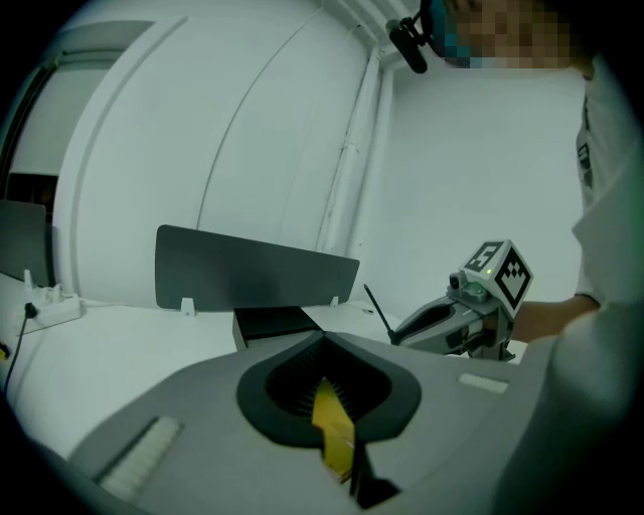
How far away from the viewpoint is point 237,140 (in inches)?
16.44

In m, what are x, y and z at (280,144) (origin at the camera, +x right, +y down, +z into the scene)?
(-0.169, -0.448, 0.514)

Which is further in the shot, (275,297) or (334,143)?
(334,143)

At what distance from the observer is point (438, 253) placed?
673 mm

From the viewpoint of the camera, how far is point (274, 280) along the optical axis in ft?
1.66

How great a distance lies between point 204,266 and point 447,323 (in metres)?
0.52

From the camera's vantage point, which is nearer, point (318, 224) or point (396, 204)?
point (318, 224)

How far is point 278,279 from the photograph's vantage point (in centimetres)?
51.5

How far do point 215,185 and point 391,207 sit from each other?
2.979 ft

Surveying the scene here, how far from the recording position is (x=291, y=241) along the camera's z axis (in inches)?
25.89

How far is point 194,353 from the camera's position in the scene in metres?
0.24

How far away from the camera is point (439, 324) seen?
0.14 metres

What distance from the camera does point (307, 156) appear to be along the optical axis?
600mm

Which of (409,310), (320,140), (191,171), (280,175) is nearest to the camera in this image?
(191,171)

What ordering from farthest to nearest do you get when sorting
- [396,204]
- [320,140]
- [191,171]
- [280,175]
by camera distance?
[396,204]
[320,140]
[280,175]
[191,171]

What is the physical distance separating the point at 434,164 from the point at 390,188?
0.31 meters

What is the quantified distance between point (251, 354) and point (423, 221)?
927mm

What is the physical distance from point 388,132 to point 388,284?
1040 mm

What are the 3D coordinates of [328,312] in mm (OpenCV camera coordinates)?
(27, 252, 657)

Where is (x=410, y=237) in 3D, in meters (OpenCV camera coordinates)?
(0.492, -0.105, 0.783)

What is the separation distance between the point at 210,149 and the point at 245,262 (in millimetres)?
400

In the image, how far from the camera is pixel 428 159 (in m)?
0.72

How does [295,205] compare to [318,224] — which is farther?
[318,224]
